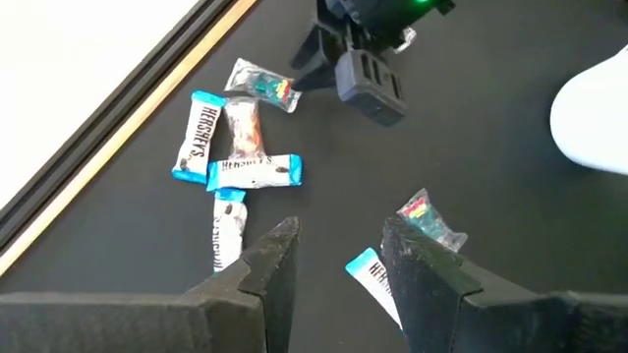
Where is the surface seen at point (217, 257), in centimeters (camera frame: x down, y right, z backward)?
(7.8, -9.4, -30.9)

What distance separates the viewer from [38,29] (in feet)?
1.073

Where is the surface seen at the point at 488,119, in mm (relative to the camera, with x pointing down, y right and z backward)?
(-63, 195, -351)

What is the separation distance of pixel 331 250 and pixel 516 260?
0.663 feet

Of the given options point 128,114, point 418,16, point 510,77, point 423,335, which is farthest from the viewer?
point 510,77

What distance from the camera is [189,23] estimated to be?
332 mm

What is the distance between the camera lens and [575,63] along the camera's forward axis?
360mm

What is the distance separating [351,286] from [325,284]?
27 mm

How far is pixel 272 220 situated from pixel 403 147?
0.160 m

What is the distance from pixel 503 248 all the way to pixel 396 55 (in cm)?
24.1

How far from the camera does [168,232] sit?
32.1 cm

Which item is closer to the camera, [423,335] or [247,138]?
[423,335]

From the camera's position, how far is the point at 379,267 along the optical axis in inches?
12.69

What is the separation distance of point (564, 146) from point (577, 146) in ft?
0.071

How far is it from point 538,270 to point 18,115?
56.7cm

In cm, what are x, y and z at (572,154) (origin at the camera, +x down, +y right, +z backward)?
(-2.3, 27.5, -33.2)

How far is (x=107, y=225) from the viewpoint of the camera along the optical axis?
317 mm

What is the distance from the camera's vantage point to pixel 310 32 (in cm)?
28.4

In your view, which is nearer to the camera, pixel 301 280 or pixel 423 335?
pixel 423 335

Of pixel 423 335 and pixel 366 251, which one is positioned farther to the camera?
pixel 366 251

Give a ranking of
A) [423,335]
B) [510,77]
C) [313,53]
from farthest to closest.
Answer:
[510,77]
[313,53]
[423,335]

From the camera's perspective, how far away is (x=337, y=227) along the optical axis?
332mm

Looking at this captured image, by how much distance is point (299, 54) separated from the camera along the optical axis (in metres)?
0.305
